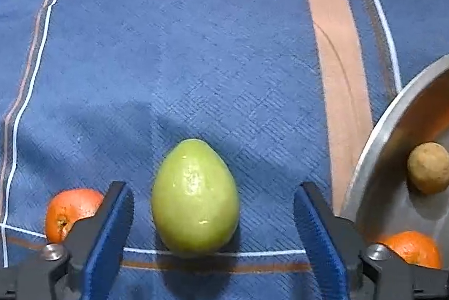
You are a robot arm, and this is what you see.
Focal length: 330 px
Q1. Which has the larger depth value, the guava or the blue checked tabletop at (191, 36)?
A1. the blue checked tabletop

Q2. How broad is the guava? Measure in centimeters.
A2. approximately 3.7 cm

